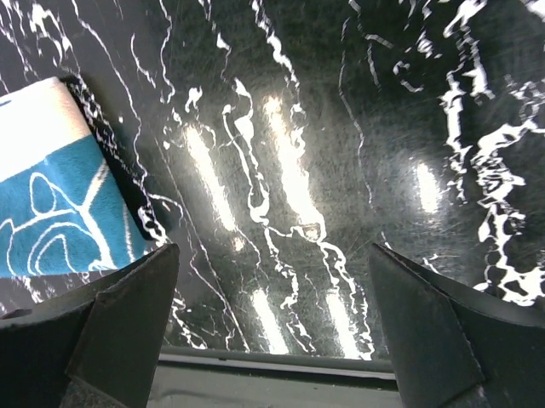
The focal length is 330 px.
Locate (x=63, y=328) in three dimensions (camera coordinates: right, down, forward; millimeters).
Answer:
(-44, 25, 69)

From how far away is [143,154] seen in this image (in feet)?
1.008

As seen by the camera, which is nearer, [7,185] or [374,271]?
[374,271]

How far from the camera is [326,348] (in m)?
0.348

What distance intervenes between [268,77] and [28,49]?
0.751ft

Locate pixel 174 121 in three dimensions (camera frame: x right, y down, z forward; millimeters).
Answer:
(-85, -73, 279)

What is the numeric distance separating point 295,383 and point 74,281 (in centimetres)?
32.3

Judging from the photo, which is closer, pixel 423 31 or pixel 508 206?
pixel 423 31

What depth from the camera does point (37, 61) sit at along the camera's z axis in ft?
0.977

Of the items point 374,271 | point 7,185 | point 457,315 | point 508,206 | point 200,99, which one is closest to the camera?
point 457,315

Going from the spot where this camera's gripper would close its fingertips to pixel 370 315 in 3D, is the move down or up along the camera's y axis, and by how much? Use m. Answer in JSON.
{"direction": "down", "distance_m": 0.081}

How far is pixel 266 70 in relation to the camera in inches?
9.25

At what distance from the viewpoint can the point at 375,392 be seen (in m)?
0.353

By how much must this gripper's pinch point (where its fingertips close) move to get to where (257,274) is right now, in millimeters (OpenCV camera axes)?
(-16, 46, 181)

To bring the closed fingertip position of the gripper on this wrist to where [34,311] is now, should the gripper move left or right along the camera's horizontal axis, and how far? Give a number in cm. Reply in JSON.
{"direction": "left", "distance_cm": 5.5}

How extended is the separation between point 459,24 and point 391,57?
0.128ft

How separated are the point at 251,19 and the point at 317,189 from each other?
0.428ft

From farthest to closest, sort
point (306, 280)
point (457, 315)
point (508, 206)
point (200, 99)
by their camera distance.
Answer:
point (306, 280), point (200, 99), point (508, 206), point (457, 315)

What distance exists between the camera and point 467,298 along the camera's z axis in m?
0.084

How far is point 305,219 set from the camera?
0.282 metres

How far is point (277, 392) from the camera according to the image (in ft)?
1.349

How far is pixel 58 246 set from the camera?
35.3 cm

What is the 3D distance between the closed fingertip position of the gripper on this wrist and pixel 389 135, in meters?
0.132

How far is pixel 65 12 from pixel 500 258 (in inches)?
15.26

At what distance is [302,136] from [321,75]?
1.78 inches

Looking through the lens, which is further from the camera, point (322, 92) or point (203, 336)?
point (203, 336)

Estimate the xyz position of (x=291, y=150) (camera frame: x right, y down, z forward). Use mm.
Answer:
(12, -44, 257)
